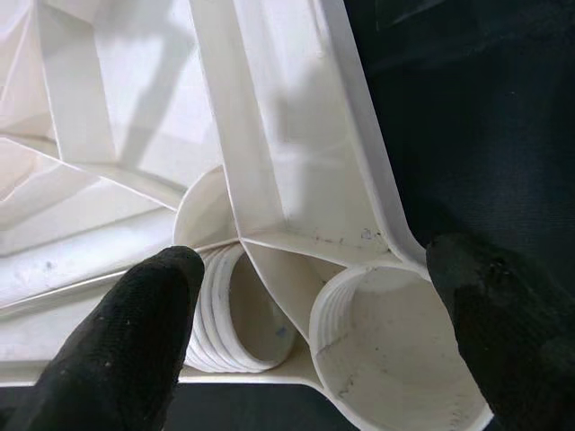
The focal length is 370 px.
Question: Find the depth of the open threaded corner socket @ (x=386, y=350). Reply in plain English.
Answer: Approximately 12.8 cm.

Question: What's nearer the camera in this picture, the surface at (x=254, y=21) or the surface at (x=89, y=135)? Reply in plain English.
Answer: It looks like the surface at (x=254, y=21) is nearer.

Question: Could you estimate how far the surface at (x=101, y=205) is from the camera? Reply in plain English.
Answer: Its depth is about 22.4 cm.

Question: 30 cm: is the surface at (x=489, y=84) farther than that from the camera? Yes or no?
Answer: no

